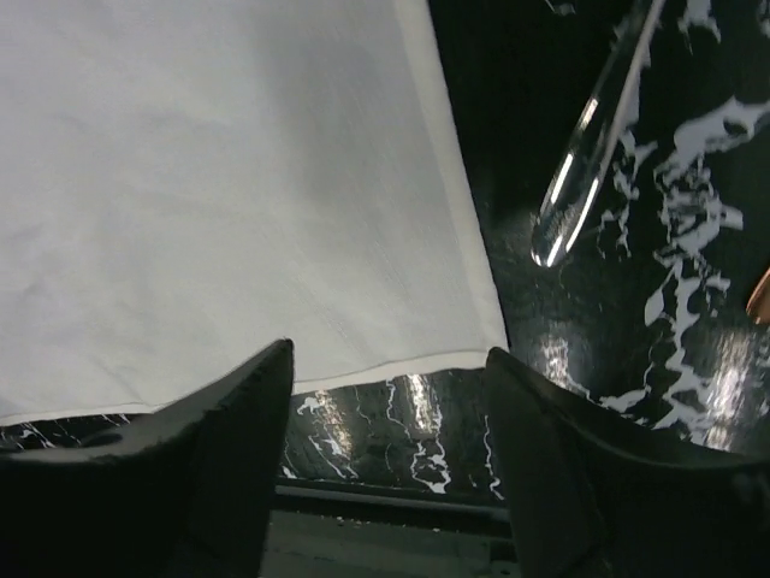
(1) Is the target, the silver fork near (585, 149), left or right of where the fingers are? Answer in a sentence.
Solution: To center on the silver fork near (585, 149), the arm must translate right.
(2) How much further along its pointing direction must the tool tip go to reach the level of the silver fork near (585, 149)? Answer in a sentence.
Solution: Depth-wise, along the approach, the silver fork near (585, 149) lies in front of the fingers by 2.1 inches.
